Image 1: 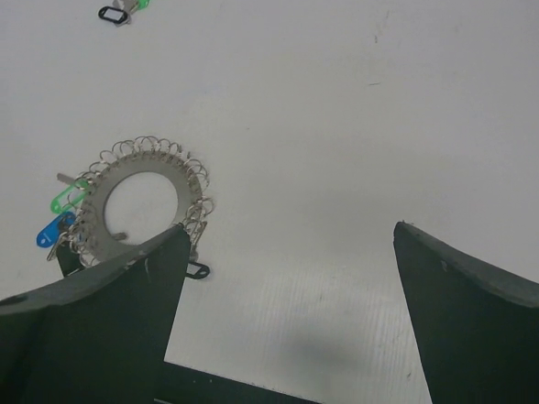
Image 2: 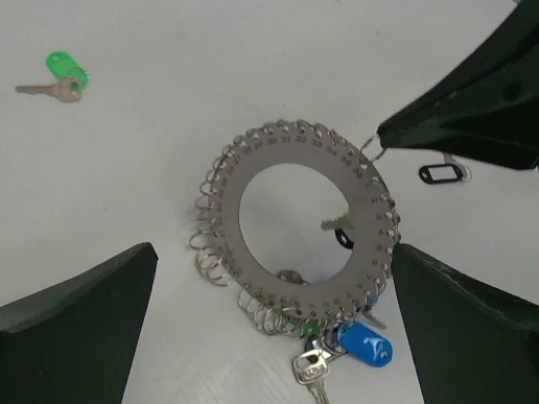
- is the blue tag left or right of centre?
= right
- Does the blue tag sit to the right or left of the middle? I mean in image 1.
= left
